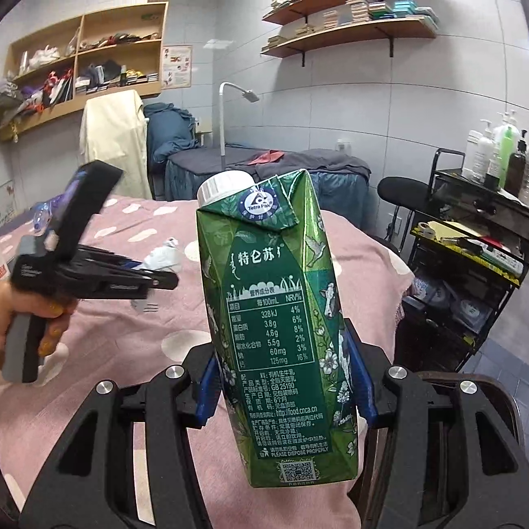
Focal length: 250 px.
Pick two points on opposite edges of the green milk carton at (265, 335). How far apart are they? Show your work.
Actual size ≈ 4.6 cm
Edges: (213, 345), (344, 321)
Apparent size = √((344 − 213)² + (345 − 321)²) = 133 px
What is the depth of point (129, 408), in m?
0.06
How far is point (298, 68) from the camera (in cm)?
135.9
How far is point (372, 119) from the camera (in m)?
1.13
